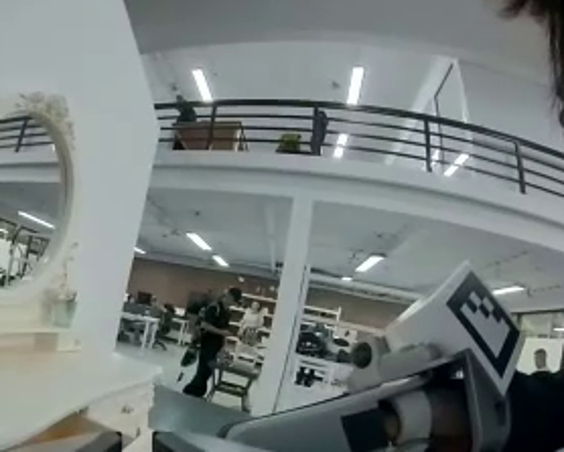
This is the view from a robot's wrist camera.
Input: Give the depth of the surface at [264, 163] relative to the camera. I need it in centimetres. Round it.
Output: ~349 cm
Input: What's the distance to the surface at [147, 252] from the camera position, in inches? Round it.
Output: ~250 in
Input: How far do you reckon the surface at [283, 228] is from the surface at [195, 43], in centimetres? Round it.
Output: ~302 cm
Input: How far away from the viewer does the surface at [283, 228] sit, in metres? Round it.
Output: ~4.75 m
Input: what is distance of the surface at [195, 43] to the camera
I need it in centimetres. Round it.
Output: ~427 cm
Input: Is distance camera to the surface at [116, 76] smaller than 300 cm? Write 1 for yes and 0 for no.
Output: 1
